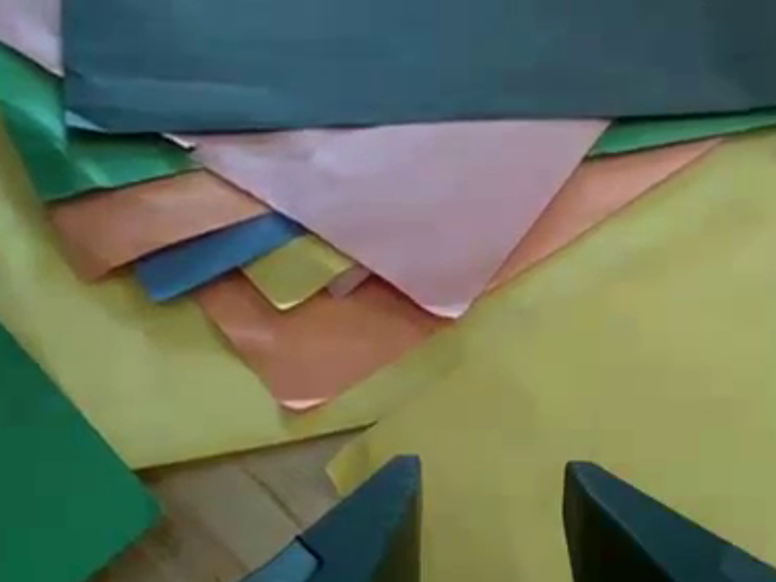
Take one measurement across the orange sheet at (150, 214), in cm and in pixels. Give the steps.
Physical size ≈ 4.8 cm
Endpoints: (63, 246), (234, 185)
Apparent size = sqrt((234 - 63)^2 + (246 - 185)^2) = 182 px
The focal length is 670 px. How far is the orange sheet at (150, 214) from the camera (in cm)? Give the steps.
Depth = focal length * physical size / apparent size = 670 * 4.8 / 182 = 17.7 cm
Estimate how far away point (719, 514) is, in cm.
18.3
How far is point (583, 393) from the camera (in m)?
0.19
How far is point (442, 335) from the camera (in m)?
0.19
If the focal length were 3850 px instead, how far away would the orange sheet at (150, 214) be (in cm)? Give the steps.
Depth = focal length * physical size / apparent size = 3850 * 4.8 / 182 = 101.5 cm
